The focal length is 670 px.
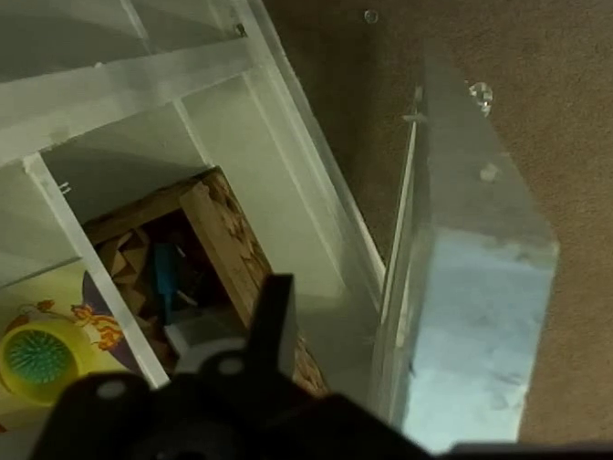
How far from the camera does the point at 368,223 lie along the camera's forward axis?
3.608 ft

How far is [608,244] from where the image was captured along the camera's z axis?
1040mm

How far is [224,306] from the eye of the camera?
72.2 centimetres

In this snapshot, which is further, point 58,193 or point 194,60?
point 194,60

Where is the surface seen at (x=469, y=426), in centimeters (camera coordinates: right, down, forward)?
(3.7, 4.4, 15.0)

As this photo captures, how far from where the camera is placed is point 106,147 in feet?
2.35

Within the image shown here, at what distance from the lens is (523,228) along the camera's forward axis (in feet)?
0.47

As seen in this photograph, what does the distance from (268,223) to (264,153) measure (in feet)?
0.35

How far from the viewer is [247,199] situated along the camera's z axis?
3.270ft

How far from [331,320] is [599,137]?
19.65 inches

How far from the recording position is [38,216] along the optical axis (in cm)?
45.1

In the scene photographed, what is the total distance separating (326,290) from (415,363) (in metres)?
0.88

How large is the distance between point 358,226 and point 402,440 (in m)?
0.98

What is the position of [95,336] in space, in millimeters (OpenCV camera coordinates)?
(-142, 72, 466)

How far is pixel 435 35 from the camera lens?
997 millimetres

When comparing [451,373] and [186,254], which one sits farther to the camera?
[186,254]

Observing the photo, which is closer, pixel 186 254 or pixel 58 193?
pixel 58 193

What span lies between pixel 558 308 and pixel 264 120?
0.57 metres

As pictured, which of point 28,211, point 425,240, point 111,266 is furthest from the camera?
point 111,266

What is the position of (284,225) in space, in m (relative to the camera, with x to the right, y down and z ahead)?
(-0.032, -0.006, 1.001)

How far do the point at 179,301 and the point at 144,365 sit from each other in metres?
0.26

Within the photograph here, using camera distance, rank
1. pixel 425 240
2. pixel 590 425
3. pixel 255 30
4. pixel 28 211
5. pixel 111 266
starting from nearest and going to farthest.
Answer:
pixel 425 240
pixel 28 211
pixel 111 266
pixel 255 30
pixel 590 425

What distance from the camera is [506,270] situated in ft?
0.45
